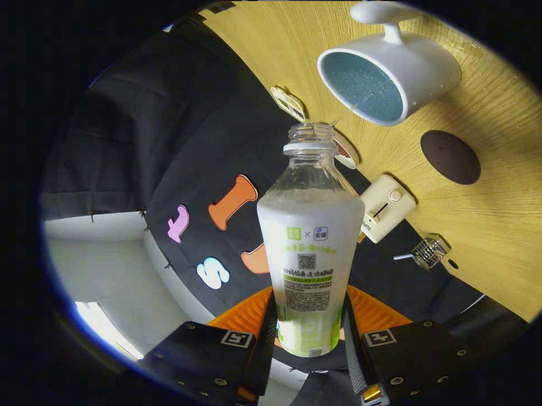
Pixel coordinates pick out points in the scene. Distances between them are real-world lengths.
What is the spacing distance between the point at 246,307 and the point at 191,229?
1.03 metres

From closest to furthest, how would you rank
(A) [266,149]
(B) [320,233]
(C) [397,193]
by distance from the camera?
1. (B) [320,233]
2. (C) [397,193]
3. (A) [266,149]

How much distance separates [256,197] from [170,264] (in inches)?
37.76

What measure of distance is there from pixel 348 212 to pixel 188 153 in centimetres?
118.9

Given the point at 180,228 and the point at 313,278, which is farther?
the point at 180,228

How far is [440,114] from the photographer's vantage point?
103 mm

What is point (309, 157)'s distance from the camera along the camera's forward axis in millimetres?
94

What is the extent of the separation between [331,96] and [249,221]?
0.67 metres

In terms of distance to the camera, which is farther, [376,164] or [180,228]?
[180,228]

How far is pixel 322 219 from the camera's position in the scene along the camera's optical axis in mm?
77

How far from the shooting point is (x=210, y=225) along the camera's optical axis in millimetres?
945

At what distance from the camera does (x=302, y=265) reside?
3.38 inches

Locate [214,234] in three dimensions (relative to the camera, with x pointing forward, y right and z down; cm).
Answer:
(92.9, -30.0, 18.1)

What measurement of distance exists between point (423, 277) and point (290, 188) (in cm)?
82.1

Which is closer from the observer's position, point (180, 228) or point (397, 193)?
point (397, 193)

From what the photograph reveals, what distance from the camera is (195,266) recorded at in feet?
3.35

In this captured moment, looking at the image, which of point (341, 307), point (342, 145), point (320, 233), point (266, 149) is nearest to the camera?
point (320, 233)

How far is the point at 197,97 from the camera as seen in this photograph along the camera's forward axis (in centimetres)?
83.5

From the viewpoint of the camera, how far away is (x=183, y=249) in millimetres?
1066

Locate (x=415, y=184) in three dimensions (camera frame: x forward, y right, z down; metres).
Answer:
(0.290, 0.290, -0.048)

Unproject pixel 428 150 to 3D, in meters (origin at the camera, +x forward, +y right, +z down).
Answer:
(0.174, 0.209, -0.088)

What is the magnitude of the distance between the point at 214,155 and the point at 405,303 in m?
1.26

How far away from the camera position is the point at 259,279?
806 millimetres
